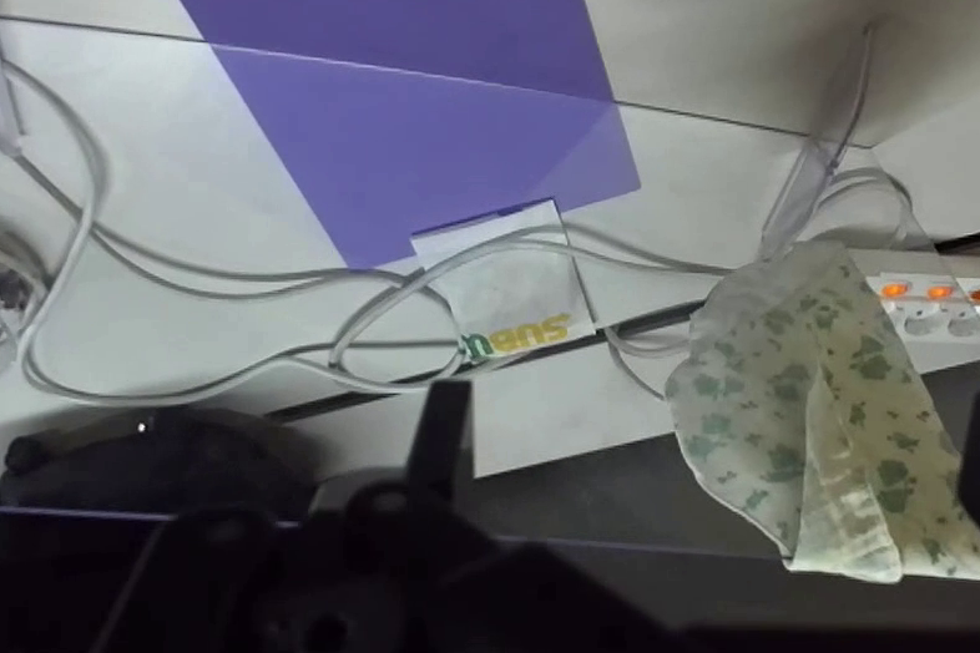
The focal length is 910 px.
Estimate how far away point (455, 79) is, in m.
0.669
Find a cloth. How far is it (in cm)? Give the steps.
Position in the image: (872, 400)
Edges: (720, 502), (930, 395)
Size in pixels = sqrt((930 - 720)^2 + (502 - 395)^2) = 236 px
True size ≈ 11.7 cm
Depth = focal length * true size / size in pixels = 910 * 11.7 / 236 = 45.1 cm
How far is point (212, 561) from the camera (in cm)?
10.2
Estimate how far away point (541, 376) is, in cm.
89.4
